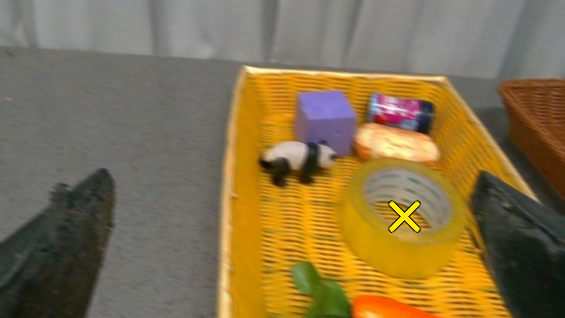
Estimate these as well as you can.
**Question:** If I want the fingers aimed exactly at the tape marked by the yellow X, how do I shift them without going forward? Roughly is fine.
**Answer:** right by 6 inches, down by 10 inches

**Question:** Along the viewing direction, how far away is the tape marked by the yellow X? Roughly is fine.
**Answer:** ~18 inches

